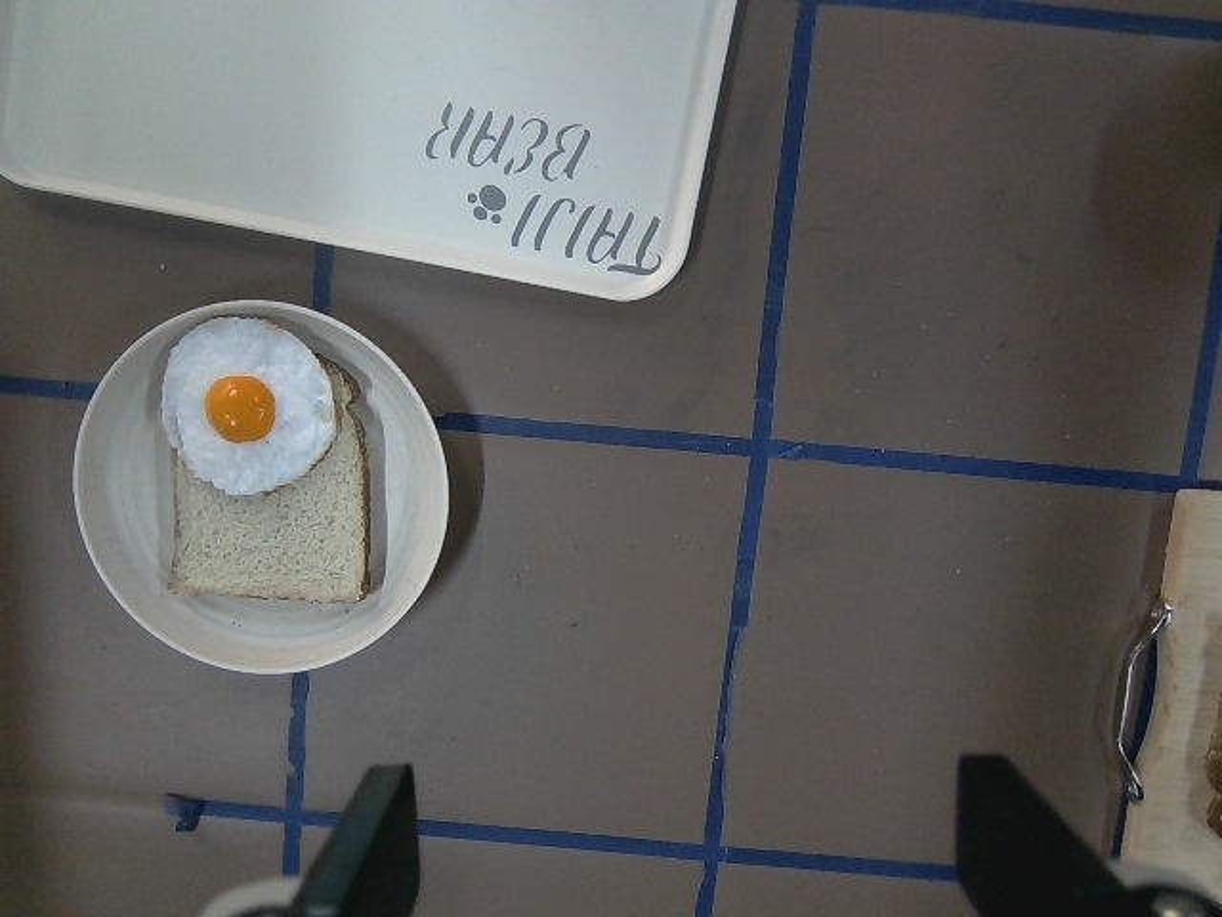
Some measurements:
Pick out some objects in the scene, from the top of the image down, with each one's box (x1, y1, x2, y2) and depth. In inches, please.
- white rectangular tray: [0, 0, 735, 300], 18.3 in
- white plate: [73, 300, 449, 672], 18.8 in
- fried egg: [160, 317, 336, 495], 17.8 in
- bread slice: [170, 359, 369, 602], 18.6 in
- wooden board: [1123, 491, 1222, 900], 19.5 in

